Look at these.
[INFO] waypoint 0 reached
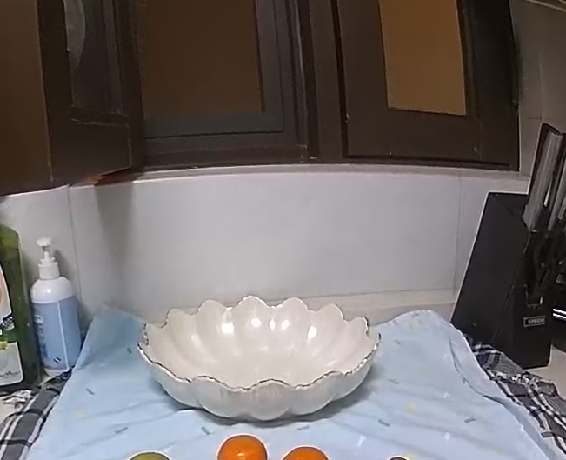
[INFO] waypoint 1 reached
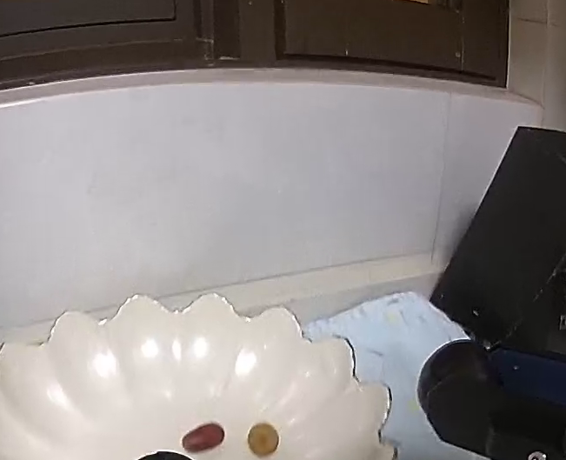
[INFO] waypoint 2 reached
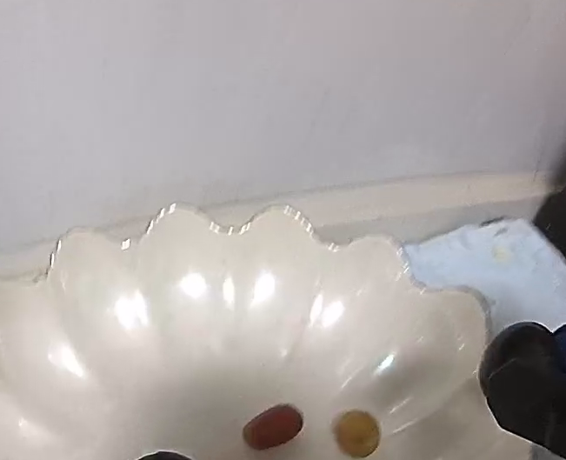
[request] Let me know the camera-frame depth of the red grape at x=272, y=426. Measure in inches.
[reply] ~9.7 in
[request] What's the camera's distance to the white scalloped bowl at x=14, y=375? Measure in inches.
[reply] ~9.3 in
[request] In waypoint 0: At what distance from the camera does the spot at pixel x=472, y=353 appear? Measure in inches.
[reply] ~28.3 in
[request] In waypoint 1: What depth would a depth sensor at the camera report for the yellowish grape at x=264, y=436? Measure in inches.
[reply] ~13.8 in
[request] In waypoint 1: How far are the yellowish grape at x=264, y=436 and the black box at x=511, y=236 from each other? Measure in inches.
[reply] ~12.1 in
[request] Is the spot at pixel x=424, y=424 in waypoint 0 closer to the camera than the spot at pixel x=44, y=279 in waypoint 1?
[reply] No
